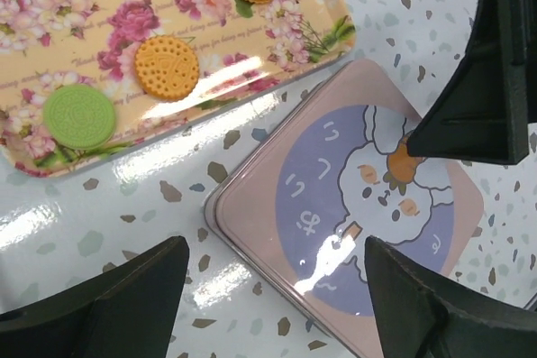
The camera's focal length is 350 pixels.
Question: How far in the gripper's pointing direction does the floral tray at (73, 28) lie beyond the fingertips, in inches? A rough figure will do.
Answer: 7 inches

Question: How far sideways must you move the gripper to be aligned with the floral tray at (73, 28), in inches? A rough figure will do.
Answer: 6 inches to the left

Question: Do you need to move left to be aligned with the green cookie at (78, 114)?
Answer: yes

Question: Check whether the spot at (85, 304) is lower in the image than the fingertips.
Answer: yes

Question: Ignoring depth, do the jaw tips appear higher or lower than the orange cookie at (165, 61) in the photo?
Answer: lower

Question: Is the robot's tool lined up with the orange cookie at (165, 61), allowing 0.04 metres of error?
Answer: no

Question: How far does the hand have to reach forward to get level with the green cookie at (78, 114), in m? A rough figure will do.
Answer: 0.12 metres

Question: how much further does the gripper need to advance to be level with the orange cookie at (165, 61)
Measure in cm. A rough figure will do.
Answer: 16 centimetres

